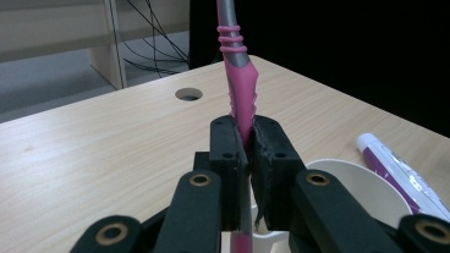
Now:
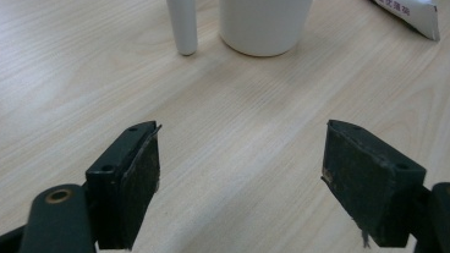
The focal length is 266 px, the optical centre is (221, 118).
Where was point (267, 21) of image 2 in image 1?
out of view
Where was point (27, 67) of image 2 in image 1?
out of view
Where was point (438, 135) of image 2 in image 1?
out of view
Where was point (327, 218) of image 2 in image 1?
out of view
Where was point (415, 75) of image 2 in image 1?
out of view
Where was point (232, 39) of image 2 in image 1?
out of view
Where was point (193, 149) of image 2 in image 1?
out of view
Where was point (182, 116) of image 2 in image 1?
out of view
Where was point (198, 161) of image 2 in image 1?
out of view
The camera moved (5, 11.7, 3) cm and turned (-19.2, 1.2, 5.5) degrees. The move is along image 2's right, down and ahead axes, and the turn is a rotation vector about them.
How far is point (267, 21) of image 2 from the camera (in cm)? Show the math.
In image 1: out of view, so can't triangulate
Estimated depth: about 18.9 cm
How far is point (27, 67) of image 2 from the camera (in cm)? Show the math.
In image 1: out of view, so can't triangulate
Estimated depth: about 20.5 cm
